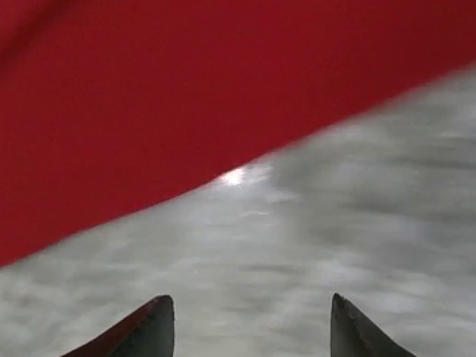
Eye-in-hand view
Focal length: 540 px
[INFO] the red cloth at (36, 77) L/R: left
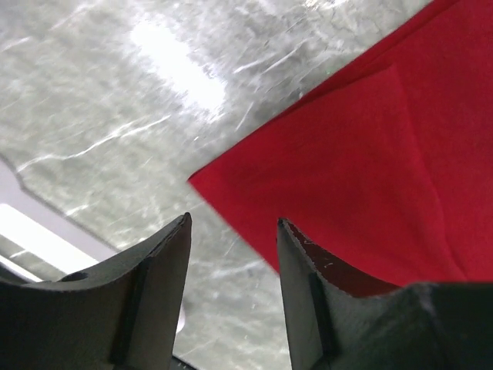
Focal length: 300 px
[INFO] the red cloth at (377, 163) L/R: right
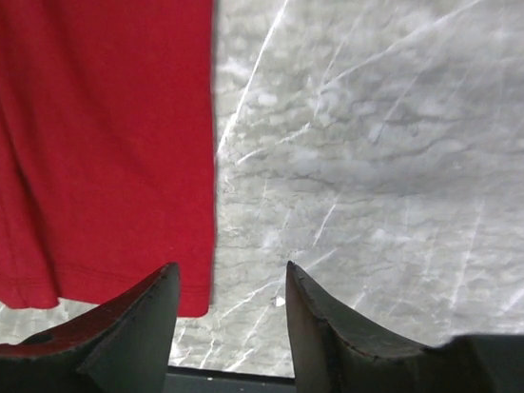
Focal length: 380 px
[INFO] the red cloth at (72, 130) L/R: left
